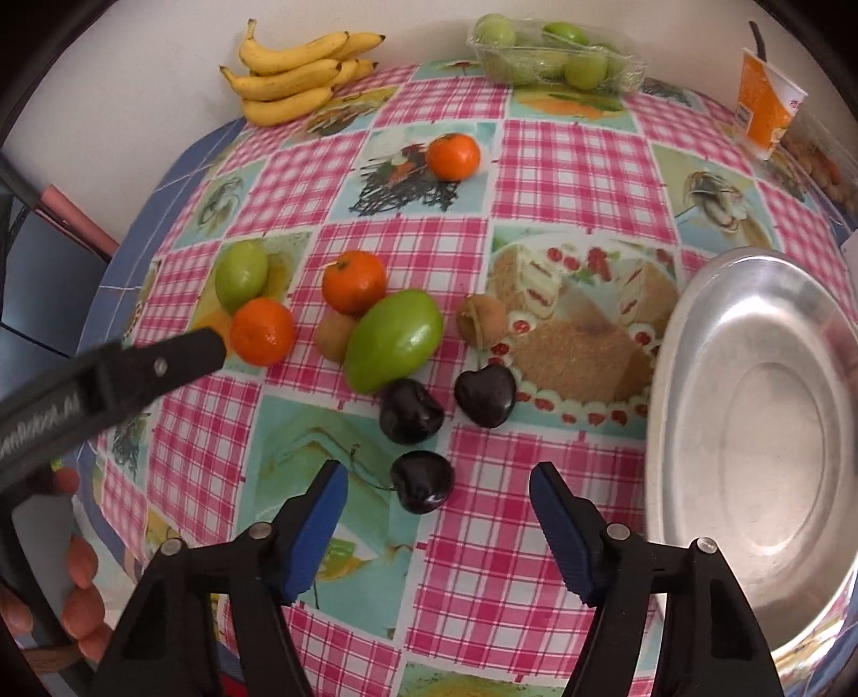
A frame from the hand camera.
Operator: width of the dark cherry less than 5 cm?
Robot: yes
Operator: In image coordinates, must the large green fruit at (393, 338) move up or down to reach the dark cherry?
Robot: down
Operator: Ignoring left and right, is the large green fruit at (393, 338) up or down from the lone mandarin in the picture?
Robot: down
